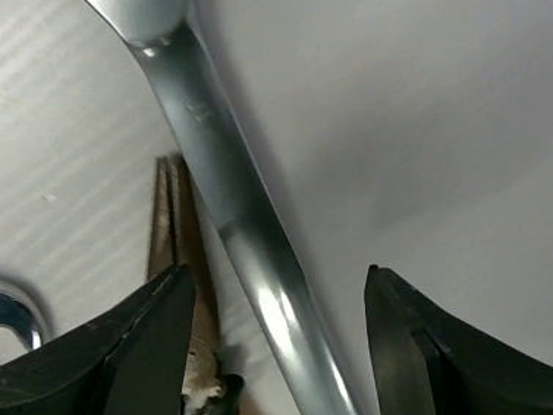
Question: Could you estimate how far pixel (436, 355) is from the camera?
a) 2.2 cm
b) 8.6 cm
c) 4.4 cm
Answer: b

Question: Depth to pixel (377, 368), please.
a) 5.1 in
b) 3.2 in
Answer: a

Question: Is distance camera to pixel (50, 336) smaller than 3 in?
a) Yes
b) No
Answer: b

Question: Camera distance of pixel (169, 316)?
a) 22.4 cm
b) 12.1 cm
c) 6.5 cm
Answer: b

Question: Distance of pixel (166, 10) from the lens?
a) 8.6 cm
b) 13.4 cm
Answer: b

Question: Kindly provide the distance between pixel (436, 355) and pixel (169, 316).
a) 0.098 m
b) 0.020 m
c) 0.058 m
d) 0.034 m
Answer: c

